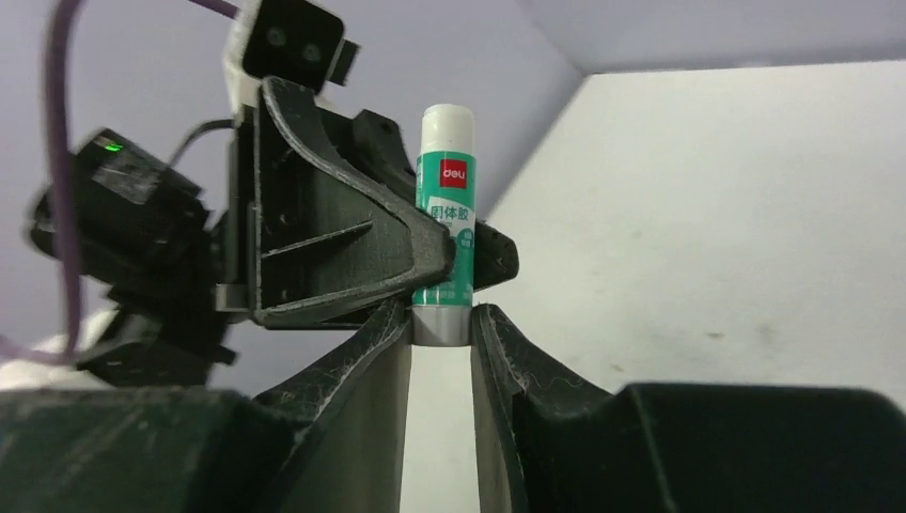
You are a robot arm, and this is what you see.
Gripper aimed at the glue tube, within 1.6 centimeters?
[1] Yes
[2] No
[2] No

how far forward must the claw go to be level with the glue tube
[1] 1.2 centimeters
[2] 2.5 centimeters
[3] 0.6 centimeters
[2] 2.5 centimeters

